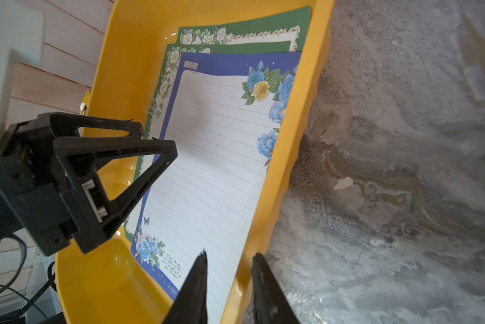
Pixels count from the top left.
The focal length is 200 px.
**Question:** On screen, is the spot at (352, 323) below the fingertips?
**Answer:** yes

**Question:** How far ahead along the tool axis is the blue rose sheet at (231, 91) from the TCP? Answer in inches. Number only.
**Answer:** 5.3

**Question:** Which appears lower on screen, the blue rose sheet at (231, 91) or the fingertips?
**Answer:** the fingertips

